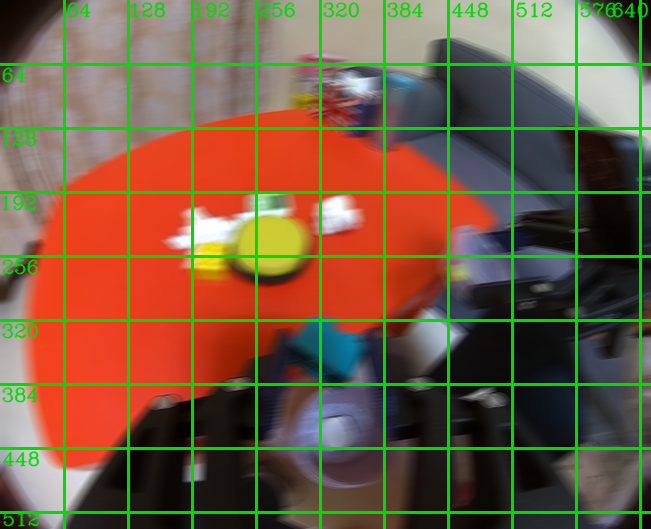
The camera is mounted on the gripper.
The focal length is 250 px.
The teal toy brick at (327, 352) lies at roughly 4.3 inches from the camera.
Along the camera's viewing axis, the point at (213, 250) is 8.5 inches out.
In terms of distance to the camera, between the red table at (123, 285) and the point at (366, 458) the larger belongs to the point at (366, 458).
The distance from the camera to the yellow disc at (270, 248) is 8.6 inches.
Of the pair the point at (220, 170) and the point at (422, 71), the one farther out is the point at (422, 71).
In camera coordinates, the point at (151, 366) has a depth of 6.3 inches.
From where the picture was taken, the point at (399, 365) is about 3.5 inches away.
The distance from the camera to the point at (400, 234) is 11.9 inches.
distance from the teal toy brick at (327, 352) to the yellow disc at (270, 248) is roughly 5.3 inches
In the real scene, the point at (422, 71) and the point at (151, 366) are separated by 64.5 inches, point to point.
